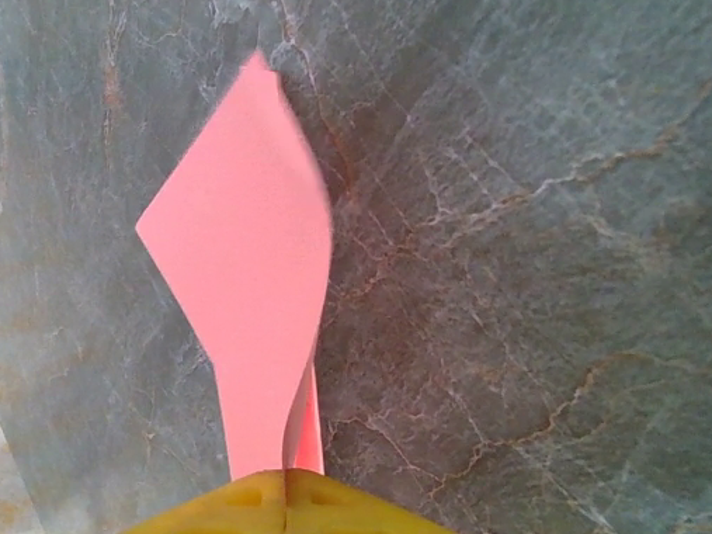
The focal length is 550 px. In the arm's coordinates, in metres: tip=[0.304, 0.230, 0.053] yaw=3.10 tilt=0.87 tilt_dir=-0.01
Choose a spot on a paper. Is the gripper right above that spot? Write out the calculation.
Paper: pixel (235, 228)
Going straight down, the gripper lands at: (424, 408)
Offset right in the image ≈ -0.062 m
Offset up in the image ≈ 0.023 m
Image right, in the arm's axes = (cos(yaw), sin(yaw)) = (cos(3.10), sin(3.10)) = (-0.999, 0.042)
Image up, in the arm's axes = (-sin(yaw), cos(yaw)) = (-0.042, -0.999)
Move = offset right · image right + offset up · image up = -0.062 · (-0.999, 0.042) + 0.023 · (-0.042, -0.999) = (0.061, -0.026) m
New position = tip + move = (0.304, 0.230) + (0.061, -0.026) = (0.365, 0.204) m
Distance to move = √(0.061² + (-0.026)²) = 0.066 m
Lined up (within 0.02 m)? 0.066 ≥ 0.02, so no
